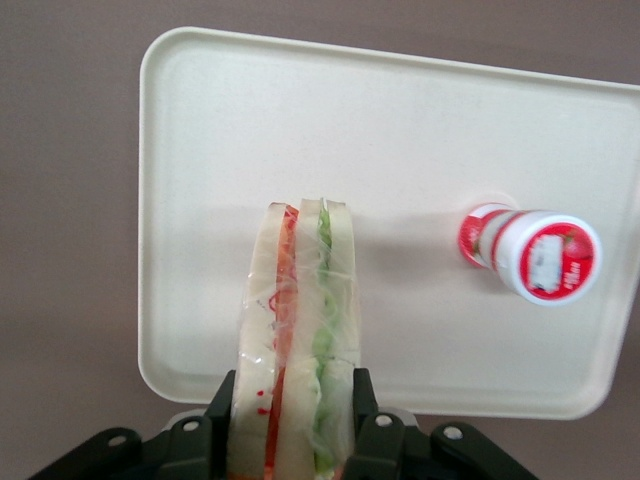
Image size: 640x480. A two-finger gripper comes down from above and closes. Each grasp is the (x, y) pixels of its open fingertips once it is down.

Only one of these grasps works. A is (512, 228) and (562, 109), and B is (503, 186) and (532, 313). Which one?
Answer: B

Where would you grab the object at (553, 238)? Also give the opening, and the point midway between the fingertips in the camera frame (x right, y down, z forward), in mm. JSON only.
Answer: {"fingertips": [[501, 303], [553, 195]], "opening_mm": 75, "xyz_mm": [129, 3, 245]}

